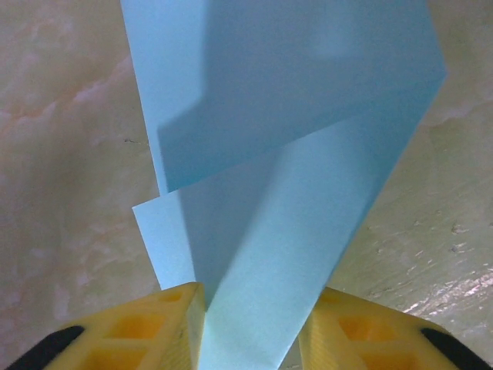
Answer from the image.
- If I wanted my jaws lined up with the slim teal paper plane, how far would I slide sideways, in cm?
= 1.2 right
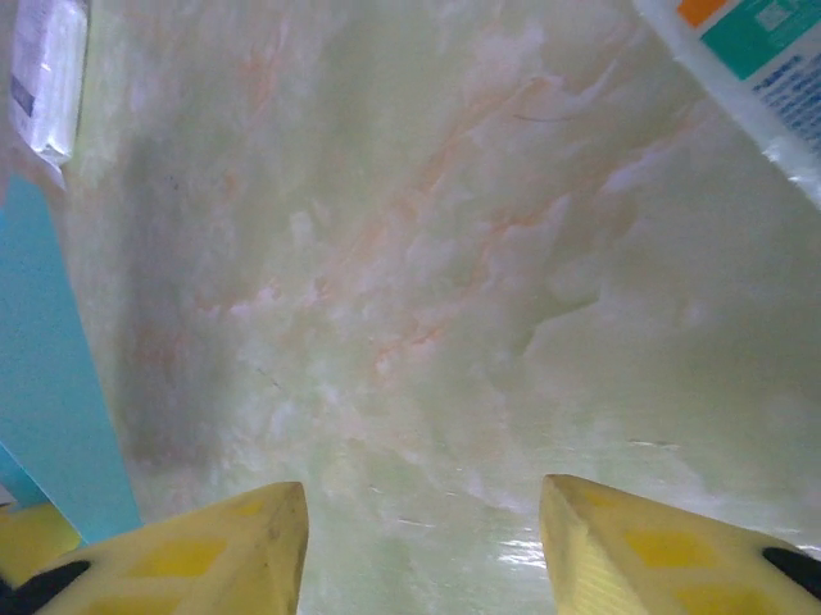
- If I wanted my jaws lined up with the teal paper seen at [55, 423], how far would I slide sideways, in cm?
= 14.1 left
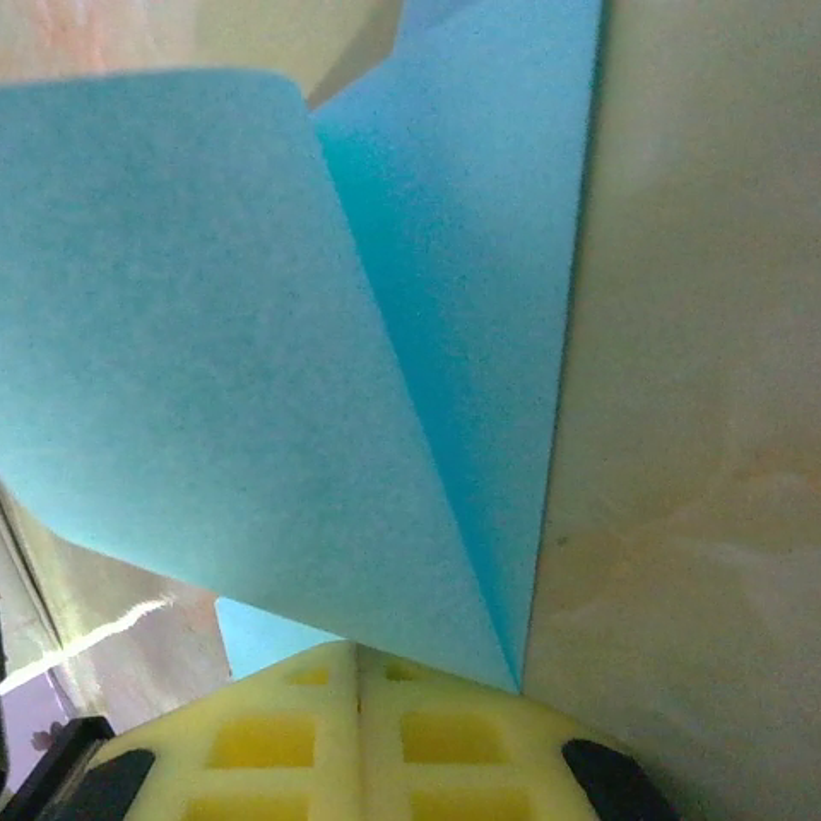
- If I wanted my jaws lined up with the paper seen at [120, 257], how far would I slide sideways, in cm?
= 2.2 left
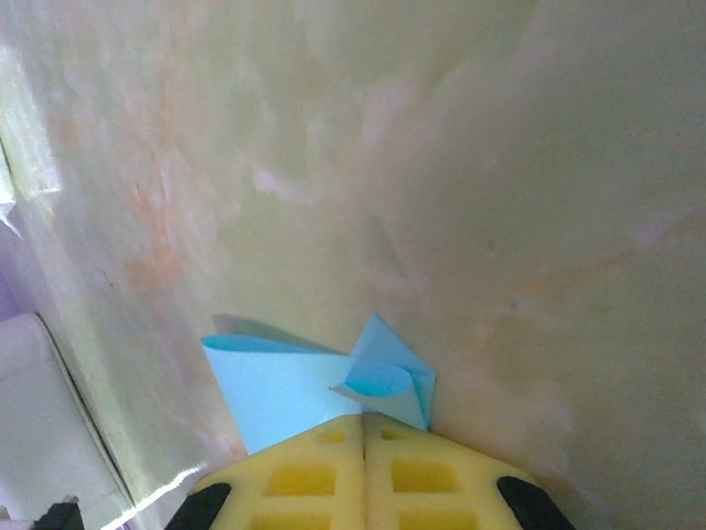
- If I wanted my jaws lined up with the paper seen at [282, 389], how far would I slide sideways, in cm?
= 2.0 left
